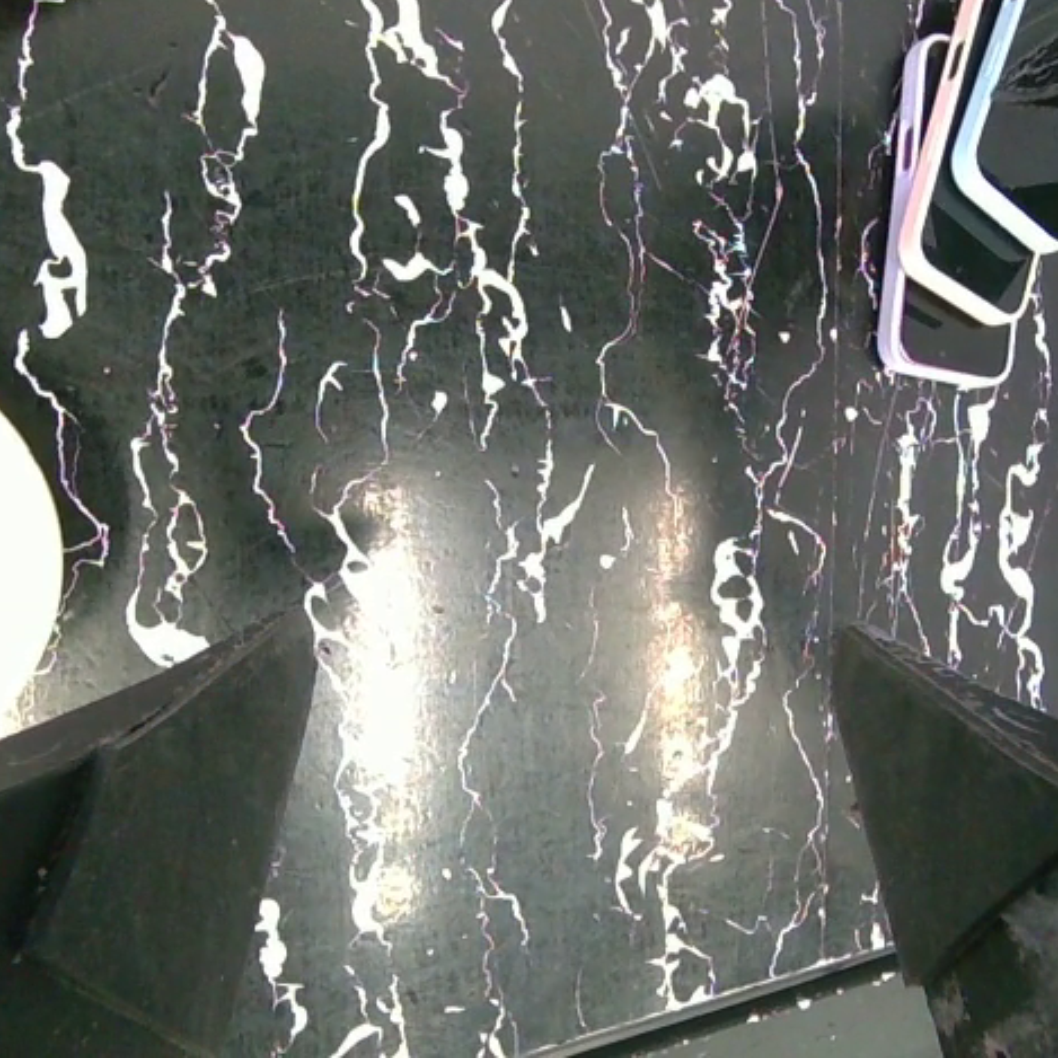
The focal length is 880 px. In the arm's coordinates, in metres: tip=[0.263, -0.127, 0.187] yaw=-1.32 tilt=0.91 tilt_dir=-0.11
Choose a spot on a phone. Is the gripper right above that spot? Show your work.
Phone: pixel (1023, 161)
Going straight down, the gripper lands at: (367, 561)
Offset right in the image: about 0.273 m
Offset up in the image: about 0.174 m
Image right, in the arm's axes = (cos(yaw), sin(yaw)) = (cos(-1.32), sin(-1.32)) = (0.248, -0.969)
Image up, in the arm's axes = (-sin(yaw), cos(yaw)) = (0.969, 0.248)
Move = offset right * image right + offset up * image up = 0.273 * (0.248, -0.969) + 0.174 * (0.969, 0.248) = (0.236, -0.221) m
Goal = tip + move = (0.263, -0.127) + (0.236, -0.221) = (0.499, -0.348) m
Length of the move = sqrt(0.236^2 + (-0.221)^2) = 0.323 m
Lined up (within 0.02 m)? 0.323 >= 0.02, so no
